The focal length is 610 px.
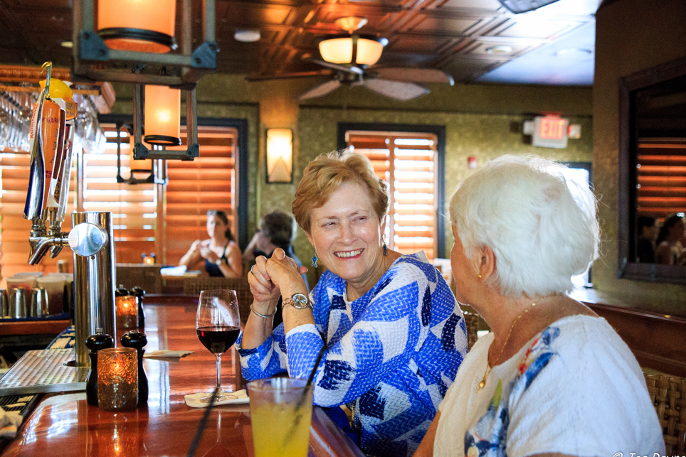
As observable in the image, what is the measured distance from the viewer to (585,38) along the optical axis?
593 cm

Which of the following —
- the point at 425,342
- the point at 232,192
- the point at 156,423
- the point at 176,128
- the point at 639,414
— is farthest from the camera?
the point at 232,192

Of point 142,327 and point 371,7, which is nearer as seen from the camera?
point 142,327

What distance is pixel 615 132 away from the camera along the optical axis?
4831 mm

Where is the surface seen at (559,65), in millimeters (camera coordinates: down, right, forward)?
(-1888, 2501, 7001)

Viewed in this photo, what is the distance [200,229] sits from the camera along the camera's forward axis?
24.7 ft

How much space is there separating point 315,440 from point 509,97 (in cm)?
762

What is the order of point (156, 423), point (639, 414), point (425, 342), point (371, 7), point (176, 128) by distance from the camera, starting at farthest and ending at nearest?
point (371, 7)
point (176, 128)
point (425, 342)
point (156, 423)
point (639, 414)

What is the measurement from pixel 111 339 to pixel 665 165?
4255mm

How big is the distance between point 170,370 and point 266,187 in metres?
5.90

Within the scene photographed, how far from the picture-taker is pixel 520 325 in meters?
1.12

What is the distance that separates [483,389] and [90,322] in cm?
110

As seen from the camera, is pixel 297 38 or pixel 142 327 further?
pixel 297 38

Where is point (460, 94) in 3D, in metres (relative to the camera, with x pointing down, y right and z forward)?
(-1.75, 1.54, 7.96)

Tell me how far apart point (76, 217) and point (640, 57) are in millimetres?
4331

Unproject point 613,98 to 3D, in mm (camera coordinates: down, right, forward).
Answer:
(-1054, 2185, 4906)

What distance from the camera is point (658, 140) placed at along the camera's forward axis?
4444 mm

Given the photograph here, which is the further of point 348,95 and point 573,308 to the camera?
point 348,95

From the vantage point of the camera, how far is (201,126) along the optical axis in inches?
292

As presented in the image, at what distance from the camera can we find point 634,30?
4653 millimetres

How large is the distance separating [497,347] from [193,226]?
264 inches

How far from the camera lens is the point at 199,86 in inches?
295

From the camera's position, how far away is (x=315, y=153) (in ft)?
25.2
